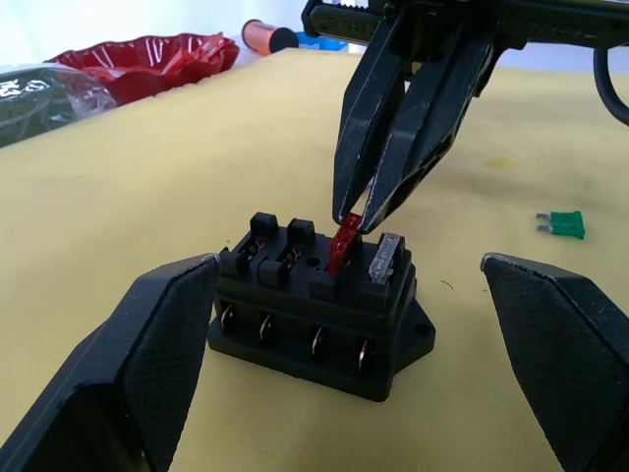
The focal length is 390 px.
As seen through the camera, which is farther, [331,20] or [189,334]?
[331,20]

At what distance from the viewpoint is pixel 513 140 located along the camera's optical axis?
0.899ft

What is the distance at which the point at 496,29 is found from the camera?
12.3cm

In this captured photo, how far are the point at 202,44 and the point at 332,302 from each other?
1.855ft

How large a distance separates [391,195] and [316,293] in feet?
0.124

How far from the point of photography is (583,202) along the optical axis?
0.670 ft

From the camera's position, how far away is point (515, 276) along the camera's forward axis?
0.287 ft

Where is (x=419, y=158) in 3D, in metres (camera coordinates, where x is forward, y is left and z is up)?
(0.114, -0.031, 0.021)

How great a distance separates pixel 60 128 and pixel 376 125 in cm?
36.5

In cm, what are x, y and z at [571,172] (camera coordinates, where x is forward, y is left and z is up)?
(23.0, -15.4, 3.4)

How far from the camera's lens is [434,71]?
0.121m

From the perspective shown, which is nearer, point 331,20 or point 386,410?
point 386,410

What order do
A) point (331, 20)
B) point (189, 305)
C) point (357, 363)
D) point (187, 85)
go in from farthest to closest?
point (187, 85) → point (331, 20) → point (357, 363) → point (189, 305)

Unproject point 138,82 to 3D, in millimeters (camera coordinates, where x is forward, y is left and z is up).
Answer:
(426, 197, 163)

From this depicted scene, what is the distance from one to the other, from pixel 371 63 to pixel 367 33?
0.115ft

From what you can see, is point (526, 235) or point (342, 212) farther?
point (526, 235)

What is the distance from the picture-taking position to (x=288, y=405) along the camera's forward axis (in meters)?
0.124

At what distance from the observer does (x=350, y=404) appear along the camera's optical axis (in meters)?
0.123

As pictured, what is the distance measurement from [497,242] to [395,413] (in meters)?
0.102

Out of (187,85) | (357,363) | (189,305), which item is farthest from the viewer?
(187,85)

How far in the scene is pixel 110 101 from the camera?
1.344 ft

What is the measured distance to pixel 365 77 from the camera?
0.129 m

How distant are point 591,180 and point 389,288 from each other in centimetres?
18.0
